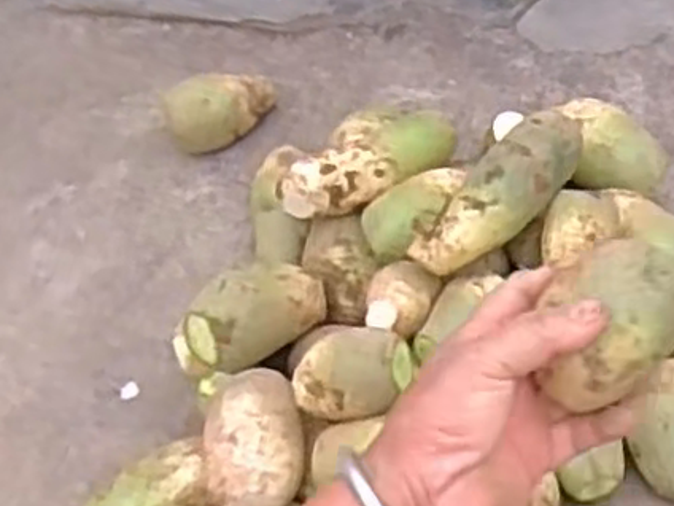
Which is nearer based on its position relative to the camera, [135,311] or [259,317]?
[259,317]

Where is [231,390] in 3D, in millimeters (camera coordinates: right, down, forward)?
(-72, 96, 755)

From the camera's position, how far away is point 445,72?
39.47 inches

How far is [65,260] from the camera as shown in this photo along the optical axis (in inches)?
38.23

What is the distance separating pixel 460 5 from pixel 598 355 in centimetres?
69.8

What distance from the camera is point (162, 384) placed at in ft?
2.91

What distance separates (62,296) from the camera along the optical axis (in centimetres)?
95.2

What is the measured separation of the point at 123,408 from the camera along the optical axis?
2.939 ft

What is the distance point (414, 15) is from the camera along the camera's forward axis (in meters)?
1.05

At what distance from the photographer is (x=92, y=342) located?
0.92 meters

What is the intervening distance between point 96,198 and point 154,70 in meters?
0.15

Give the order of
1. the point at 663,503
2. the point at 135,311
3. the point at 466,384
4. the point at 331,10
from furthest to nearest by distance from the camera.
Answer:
the point at 331,10 > the point at 135,311 > the point at 663,503 > the point at 466,384

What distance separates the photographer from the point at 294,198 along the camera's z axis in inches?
32.63

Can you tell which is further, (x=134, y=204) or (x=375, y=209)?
(x=134, y=204)

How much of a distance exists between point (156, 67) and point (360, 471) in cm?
75.1

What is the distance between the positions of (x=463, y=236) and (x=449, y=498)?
1.242ft

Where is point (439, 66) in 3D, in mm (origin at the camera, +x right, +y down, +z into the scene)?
(100, -184, 1008)

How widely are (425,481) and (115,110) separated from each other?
0.74 meters

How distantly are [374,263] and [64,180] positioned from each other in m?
0.34

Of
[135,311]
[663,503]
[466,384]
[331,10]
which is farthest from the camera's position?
[331,10]

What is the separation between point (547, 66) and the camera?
979mm

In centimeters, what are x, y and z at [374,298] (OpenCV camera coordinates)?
(2.9, 3.3, 77.7)

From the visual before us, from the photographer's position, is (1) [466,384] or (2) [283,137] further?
(2) [283,137]
